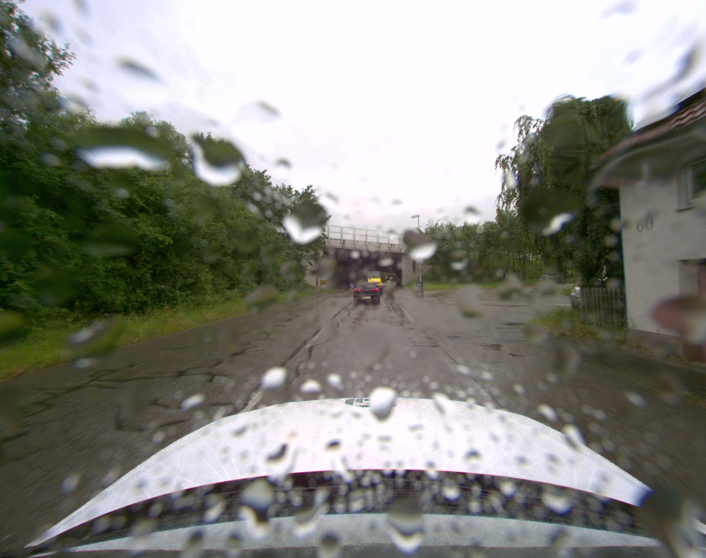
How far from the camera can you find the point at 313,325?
11.1m

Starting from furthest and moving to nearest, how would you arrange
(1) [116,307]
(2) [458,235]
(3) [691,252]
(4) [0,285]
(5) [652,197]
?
(2) [458,235] → (1) [116,307] → (4) [0,285] → (5) [652,197] → (3) [691,252]

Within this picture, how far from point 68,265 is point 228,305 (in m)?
6.76

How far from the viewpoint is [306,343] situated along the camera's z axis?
25.0 feet

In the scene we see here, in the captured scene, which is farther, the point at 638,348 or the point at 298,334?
the point at 298,334

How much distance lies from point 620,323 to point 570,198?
350 centimetres

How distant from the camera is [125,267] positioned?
11881mm

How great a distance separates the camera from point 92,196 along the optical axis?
35.0 ft

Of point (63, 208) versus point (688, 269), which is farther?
point (63, 208)

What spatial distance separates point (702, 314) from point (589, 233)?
3.08m

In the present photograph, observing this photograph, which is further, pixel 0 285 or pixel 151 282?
pixel 151 282

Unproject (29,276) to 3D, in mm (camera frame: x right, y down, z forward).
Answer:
(-8211, -65, 8344)

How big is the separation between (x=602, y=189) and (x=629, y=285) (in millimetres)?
2609

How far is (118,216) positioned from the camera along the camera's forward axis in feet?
35.0

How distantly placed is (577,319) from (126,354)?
37.4ft

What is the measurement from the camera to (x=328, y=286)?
58.5 m

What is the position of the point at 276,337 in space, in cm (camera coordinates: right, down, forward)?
(-206, 158, 858)

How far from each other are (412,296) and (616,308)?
66.0 ft

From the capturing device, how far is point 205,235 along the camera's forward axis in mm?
17217

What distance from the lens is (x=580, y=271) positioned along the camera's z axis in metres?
9.01

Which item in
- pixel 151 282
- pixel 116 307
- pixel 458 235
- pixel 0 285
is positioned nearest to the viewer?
pixel 0 285

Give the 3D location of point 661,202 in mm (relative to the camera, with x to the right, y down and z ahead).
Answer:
(6236, -1528, 6045)

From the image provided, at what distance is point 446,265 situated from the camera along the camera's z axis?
5049 cm
